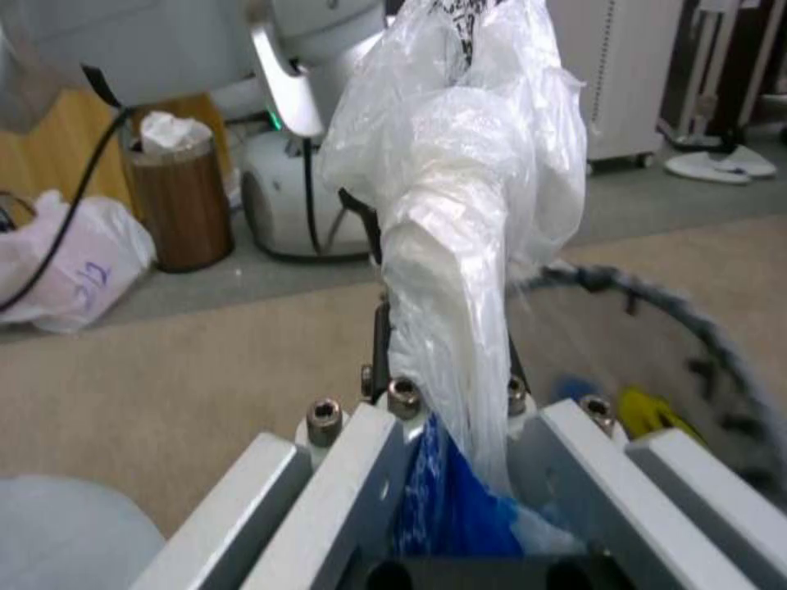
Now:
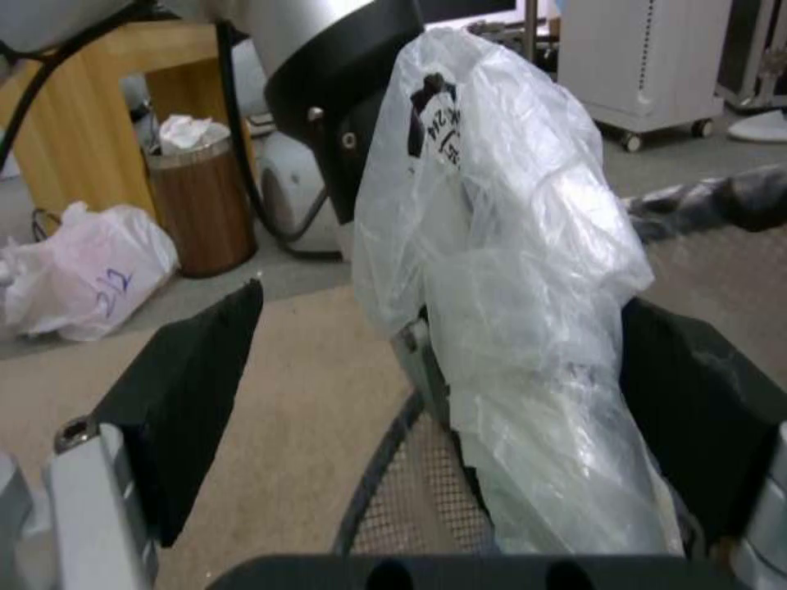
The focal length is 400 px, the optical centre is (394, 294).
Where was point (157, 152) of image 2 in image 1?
[137, 147]
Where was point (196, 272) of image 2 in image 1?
[174, 267]
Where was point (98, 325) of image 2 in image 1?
[77, 318]
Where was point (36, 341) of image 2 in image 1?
[7, 330]
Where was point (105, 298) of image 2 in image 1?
[84, 291]
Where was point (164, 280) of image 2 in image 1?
[142, 274]
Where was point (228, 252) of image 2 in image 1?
[206, 250]
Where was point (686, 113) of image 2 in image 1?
[631, 146]
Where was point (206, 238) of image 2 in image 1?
[185, 235]
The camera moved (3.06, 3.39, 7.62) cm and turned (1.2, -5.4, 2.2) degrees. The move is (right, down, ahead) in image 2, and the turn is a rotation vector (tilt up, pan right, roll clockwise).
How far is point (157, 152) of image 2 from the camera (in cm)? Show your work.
In image 1: (137, 147)
Lens distortion: small, but non-square pixels can throw off triangulation
Depth by eye: about 101.1 cm
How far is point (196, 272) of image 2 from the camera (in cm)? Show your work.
In image 1: (174, 267)
Lens distortion: small
Without the rotation = (174, 267) rotated by (-1.2, 5.4, -2.2) degrees = (220, 284)
Shift in x = 220 - 196 = 24 px
Pixels from centre = 220 - 394 = -174 px
Depth = (focal length * move right - pixels from centre * move ahead) / shift = (400 * 3.06 - (-174) * 7.62) / 24 = (1224 - (-1325.88)) / 24 = 2549.88 / 24 = 106.2 cm
